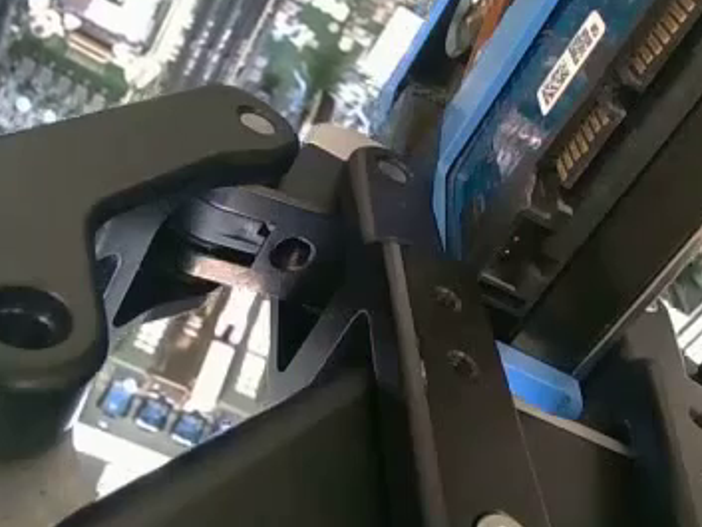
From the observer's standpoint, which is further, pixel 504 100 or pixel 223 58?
pixel 223 58

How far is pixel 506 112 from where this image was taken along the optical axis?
11.4cm

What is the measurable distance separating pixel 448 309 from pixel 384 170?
3.0 centimetres

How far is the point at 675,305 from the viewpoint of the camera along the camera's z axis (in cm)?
34.1

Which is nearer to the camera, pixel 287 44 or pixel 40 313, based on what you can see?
pixel 40 313

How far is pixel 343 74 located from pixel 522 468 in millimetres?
396

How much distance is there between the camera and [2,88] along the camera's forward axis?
48.0 cm

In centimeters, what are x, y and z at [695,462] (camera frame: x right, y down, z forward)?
(3.8, 2.2, 8.3)

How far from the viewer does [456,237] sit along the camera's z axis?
0.114 meters

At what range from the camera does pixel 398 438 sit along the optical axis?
0.243 ft

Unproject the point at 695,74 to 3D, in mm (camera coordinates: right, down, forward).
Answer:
(40, -22, 84)

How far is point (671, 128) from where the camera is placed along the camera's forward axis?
8.7 cm

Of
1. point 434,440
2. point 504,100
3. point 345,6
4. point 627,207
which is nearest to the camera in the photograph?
point 434,440

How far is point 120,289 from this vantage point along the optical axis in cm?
9.7

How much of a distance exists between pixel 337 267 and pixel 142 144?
3.2 centimetres

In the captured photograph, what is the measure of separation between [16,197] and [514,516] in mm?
54

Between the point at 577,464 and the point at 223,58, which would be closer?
the point at 577,464

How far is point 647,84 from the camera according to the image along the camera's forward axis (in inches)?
3.49

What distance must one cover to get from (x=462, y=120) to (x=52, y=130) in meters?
0.063

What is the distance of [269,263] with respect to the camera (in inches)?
4.21

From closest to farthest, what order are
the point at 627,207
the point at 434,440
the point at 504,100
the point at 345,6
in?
the point at 434,440, the point at 627,207, the point at 504,100, the point at 345,6

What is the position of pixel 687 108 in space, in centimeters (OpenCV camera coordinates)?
(3.9, -1.8, 8.5)

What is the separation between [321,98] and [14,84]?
6.99 inches
